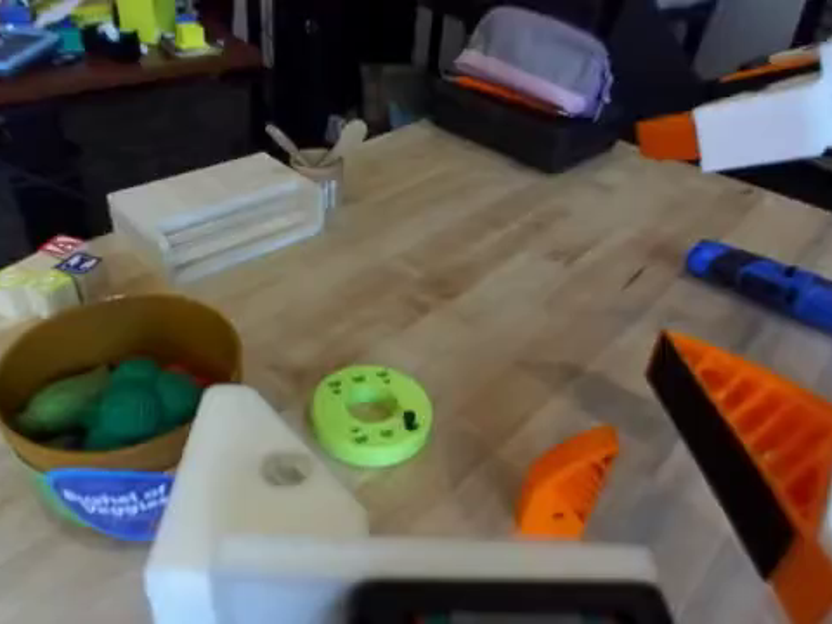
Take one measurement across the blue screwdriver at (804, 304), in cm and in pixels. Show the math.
Actual size ≈ 4.9 cm
Endpoints: (798, 322), (815, 273)
Size in pixels = sqrt((815 - 798)^2 + (322 - 273)^2) = 52 px
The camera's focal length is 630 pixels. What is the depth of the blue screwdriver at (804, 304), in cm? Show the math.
Depth = focal length * actual size / size in pixels = 630 * 4.9 / 52 = 59.4 cm
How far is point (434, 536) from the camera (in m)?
0.397
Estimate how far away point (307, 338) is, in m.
0.548
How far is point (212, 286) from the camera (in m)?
0.603
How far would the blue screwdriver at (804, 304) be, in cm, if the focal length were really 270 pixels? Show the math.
Depth = focal length * actual size / size in pixels = 270 * 4.9 / 52 = 25.4 cm
